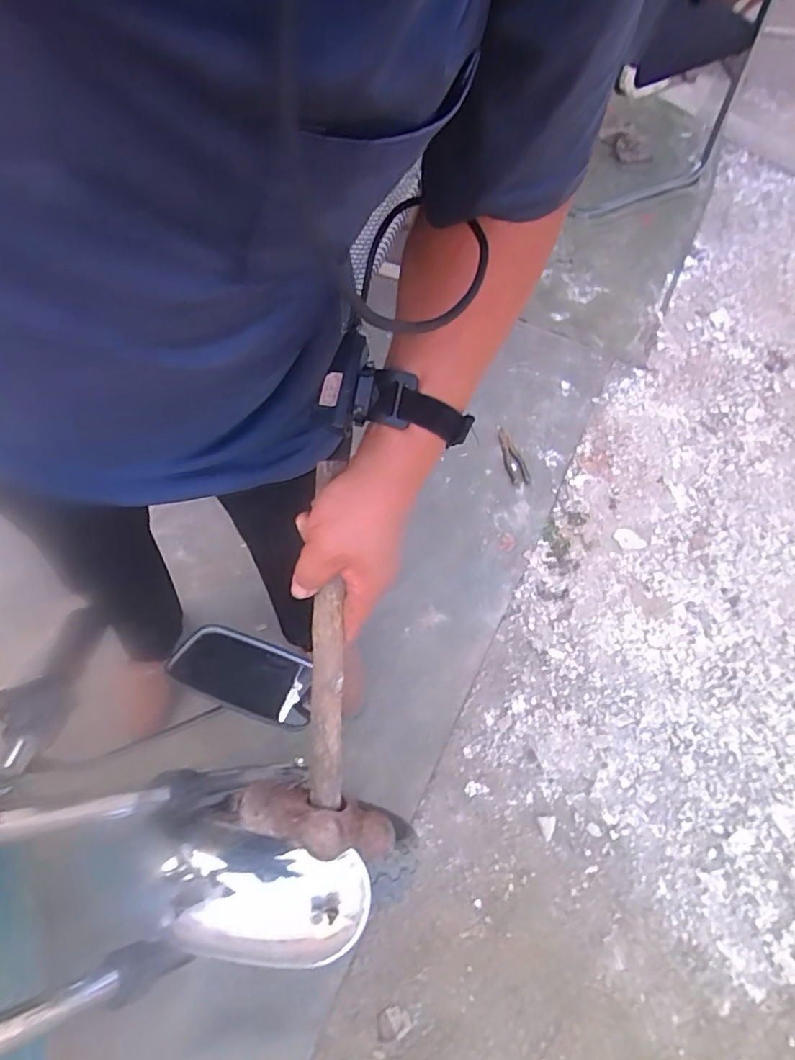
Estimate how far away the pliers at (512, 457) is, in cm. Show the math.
Opposite edges: (499, 428), (525, 486)
True span across the view ≈ 15.3 cm
Span in the image = √((525 - 499)² + (486 - 428)²) = 64 px
Focal length ≈ 560 px
Distance from the camera = focal length · true span / span in the image = 560 · 15.3 / 64 = 133.9 cm
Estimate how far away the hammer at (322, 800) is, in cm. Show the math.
Opposite edges: (322, 587), (379, 858)
True span across the view ≈ 21.4 cm
Span in the image = √((379 - 322)² + (858 - 587)²) = 277 px
Distance from the camera = focal length · true span / span in the image = 560 · 21.4 / 277 = 43.3 cm
